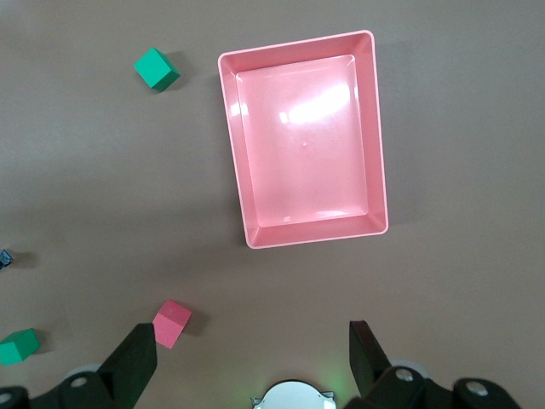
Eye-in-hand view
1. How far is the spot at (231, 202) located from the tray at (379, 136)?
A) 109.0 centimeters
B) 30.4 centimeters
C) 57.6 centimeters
B
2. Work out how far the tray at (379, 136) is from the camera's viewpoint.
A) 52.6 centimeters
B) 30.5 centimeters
A
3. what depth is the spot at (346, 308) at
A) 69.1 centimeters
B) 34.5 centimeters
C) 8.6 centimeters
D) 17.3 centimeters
A
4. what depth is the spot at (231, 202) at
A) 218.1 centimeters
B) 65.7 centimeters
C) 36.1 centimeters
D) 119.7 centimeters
B
